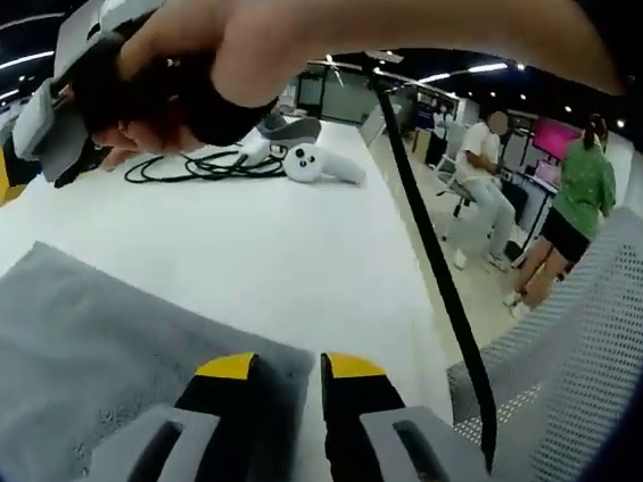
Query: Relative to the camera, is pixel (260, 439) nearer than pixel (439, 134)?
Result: yes
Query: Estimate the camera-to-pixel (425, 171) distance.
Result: roughly 399.3 cm
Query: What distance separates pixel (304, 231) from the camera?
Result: roughly 25.6 cm
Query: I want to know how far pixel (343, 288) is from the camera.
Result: roughly 19.3 cm
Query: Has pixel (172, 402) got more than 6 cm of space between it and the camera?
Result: yes
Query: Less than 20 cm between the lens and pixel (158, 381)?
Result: yes
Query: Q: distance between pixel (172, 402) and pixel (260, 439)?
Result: roughly 5.1 cm
